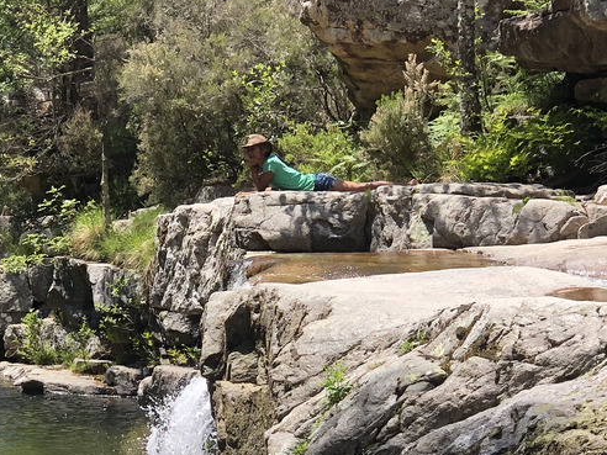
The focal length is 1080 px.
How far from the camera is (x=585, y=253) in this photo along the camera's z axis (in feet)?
27.8

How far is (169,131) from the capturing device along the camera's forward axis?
19.8 m

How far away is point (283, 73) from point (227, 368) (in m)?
12.3

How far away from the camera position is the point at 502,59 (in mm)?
15191

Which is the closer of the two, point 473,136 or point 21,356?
point 473,136

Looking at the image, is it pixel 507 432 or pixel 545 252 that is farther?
pixel 545 252

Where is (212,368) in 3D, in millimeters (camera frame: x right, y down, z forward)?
(-676, 1047, 7995)

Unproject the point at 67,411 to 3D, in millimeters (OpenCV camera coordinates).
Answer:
(-3239, 2522, 14488)

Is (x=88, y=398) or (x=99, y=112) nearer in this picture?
(x=88, y=398)

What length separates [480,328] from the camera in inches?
198

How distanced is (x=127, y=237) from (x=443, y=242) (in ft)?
28.1

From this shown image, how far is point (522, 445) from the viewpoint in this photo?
433 centimetres

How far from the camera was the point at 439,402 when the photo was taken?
4.88 m

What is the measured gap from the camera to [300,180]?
40.5 ft

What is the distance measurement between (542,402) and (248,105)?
15393mm

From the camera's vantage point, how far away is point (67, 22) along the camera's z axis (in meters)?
24.4

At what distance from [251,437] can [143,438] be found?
20.5ft

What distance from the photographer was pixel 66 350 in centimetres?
1748

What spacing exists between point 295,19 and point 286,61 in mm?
802

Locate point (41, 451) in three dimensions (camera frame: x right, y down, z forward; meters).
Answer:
(-3.08, 2.64, 12.34)

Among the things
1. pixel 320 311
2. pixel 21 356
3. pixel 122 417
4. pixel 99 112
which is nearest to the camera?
pixel 320 311

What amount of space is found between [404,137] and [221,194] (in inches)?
183

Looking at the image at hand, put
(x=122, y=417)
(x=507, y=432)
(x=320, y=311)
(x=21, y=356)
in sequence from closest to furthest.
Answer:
(x=507, y=432) → (x=320, y=311) → (x=122, y=417) → (x=21, y=356)
